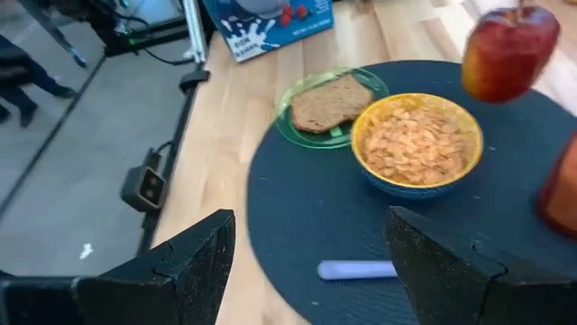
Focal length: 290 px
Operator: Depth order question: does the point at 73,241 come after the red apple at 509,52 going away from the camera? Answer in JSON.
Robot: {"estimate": true}
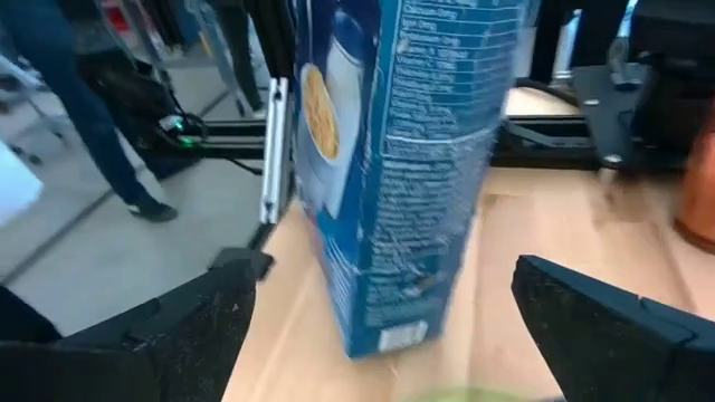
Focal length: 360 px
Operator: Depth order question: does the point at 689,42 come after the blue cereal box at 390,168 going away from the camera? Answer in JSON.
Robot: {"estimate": true}
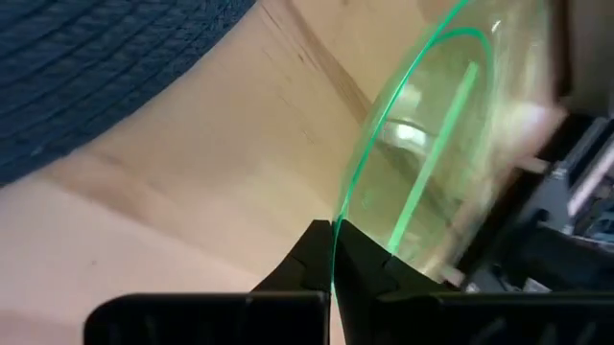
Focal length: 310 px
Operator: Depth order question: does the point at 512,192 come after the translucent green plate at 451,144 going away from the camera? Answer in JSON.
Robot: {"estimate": true}
